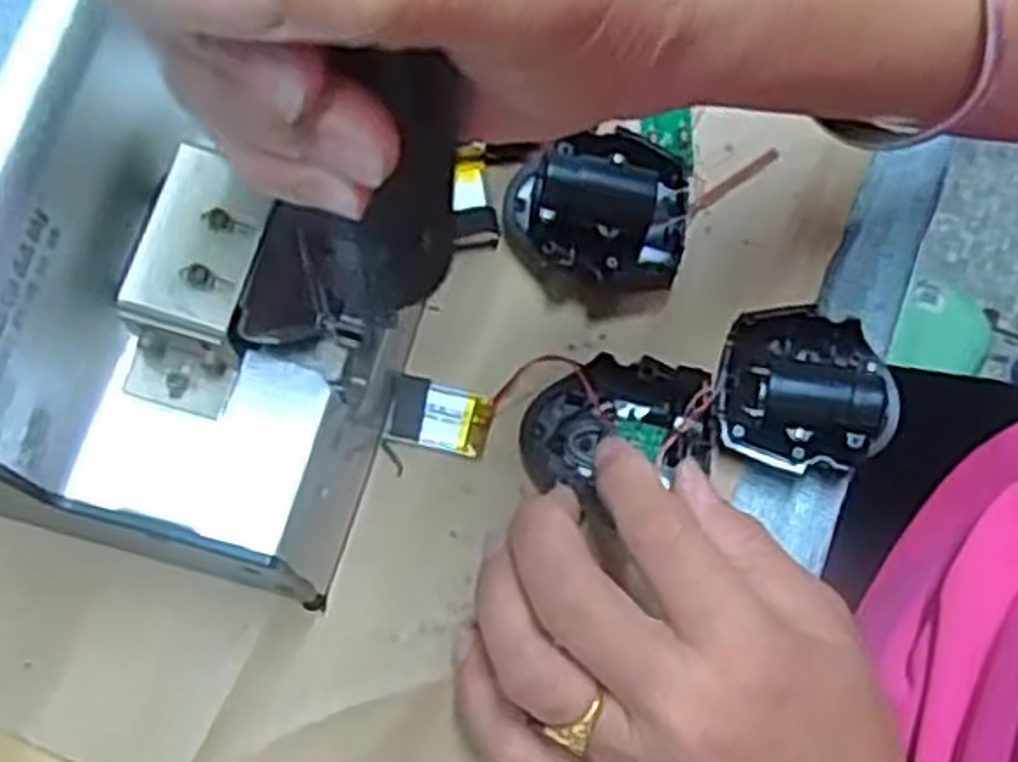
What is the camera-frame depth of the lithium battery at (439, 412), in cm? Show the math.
Edge pixels: (390, 405), (488, 430)
Actual span across the view ≈ 3.3 cm
Span in pixels = sqrt((488 - 390)^2 + (430 - 405)^2) = 101 px
Focal length ≈ 1050 px
Depth = focal length * actual span / span in pixels = 1050 * 3.3 / 101 = 34.3 cm
